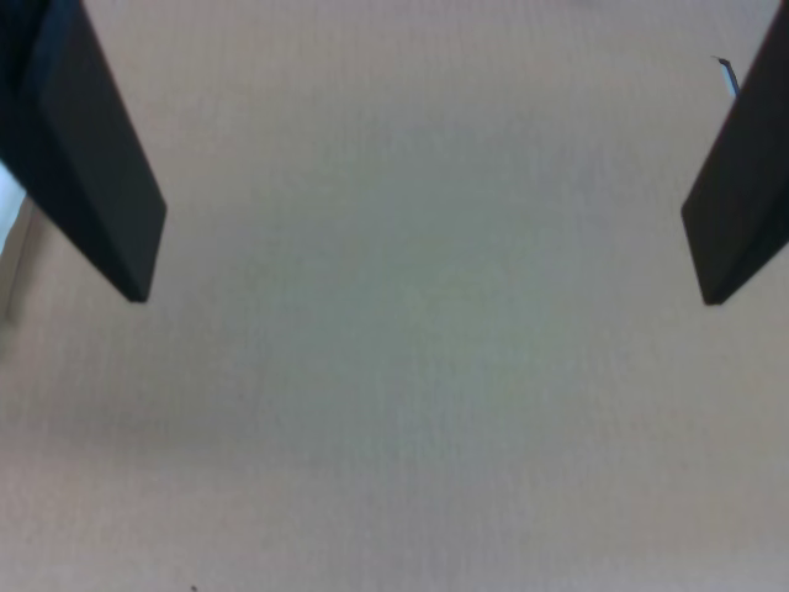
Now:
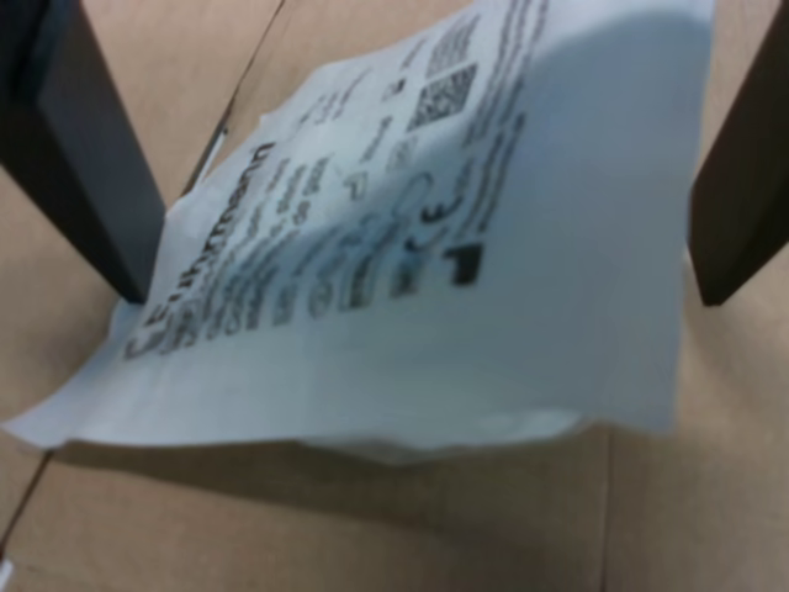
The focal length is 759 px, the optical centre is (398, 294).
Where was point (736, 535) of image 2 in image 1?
[76, 267]
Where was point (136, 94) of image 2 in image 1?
out of view
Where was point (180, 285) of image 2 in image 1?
out of view
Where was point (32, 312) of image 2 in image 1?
out of view
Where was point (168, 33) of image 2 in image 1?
out of view
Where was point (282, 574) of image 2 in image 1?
out of view
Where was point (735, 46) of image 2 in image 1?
[138, 30]
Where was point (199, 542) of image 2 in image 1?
out of view
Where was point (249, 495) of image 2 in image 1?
out of view
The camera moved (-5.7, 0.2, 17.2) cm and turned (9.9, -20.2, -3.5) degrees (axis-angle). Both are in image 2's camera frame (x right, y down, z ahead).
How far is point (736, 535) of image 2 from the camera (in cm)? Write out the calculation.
Match in image 1: (76, 267)
Lens distortion: small
Without the rotation = (76, 267) rotated by (-9.9, 20.2, 3.5) degrees = (358, 387)
Shift in x = 358 - 736 = -378 px
Pixels from centre = 358 - 398 = -40 px
Depth = (focal length * move right - pixels from centre * move ahead) / shift = (759 * (-5.7) - (-40) * 17.2) / (-378) = (-4326.3 - (-688)) / (-378) = -3638.3 / (-378) = 9.6 cm
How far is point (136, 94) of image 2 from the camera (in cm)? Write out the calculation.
Match in image 1: out of view, so can't triangulate
Depth: about 15.1 cm
